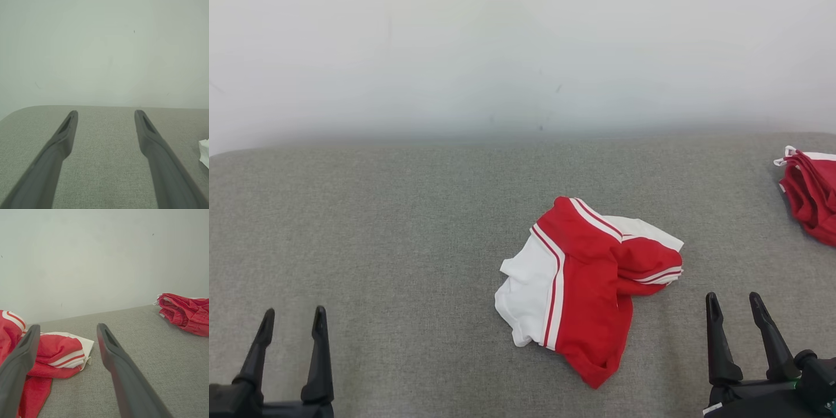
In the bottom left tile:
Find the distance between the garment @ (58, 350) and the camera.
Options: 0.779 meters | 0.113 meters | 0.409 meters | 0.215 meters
0.215 meters
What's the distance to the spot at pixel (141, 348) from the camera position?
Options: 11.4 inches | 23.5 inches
11.4 inches
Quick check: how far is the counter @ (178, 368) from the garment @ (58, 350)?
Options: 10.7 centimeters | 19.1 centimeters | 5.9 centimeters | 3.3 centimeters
19.1 centimeters
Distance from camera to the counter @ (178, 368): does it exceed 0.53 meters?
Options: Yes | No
No
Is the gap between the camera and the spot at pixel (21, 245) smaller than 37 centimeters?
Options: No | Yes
No
